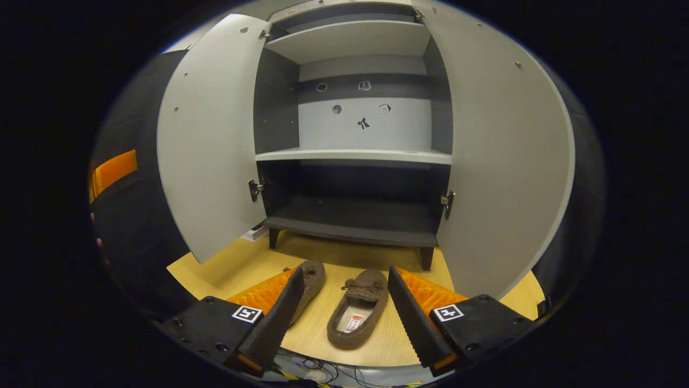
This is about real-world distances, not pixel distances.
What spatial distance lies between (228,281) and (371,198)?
0.523 metres

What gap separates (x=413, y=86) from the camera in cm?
45.0

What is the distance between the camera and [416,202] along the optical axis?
1.713ft

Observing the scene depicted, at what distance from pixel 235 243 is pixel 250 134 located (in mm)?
404

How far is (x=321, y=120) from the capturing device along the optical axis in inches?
23.02

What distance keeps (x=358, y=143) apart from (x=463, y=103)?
42.8 cm

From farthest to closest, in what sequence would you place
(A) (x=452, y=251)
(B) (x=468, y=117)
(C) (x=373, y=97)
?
(C) (x=373, y=97) → (A) (x=452, y=251) → (B) (x=468, y=117)

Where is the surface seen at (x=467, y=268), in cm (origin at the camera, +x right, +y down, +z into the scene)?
(17.1, 11.2, 17.8)

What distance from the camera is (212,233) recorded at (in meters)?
0.270

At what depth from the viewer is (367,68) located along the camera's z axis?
1.493 feet

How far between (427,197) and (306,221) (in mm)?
394

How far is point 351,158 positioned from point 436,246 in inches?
10.87

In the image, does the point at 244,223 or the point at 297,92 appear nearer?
the point at 244,223

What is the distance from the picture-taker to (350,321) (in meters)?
0.235

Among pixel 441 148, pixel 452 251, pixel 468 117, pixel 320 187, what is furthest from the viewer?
pixel 320 187

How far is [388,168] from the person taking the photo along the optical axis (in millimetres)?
563

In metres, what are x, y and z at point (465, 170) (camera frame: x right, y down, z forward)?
(0.186, -0.049, 0.217)

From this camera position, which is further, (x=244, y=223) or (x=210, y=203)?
(x=244, y=223)

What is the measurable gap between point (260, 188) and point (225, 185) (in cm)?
11.1

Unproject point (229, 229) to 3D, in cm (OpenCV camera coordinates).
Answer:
(-26.1, 8.0, 31.9)

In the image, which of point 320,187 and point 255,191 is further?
point 320,187

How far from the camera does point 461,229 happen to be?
0.224 meters

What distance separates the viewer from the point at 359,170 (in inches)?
23.36
